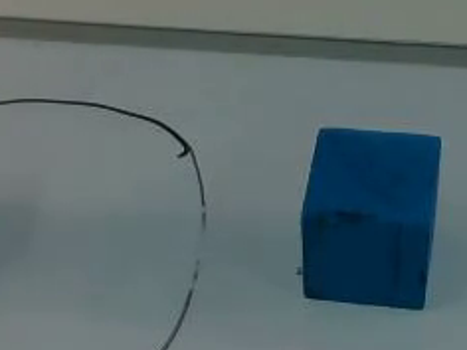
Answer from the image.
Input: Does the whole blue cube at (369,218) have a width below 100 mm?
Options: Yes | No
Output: Yes
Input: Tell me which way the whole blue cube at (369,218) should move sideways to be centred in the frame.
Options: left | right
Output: left
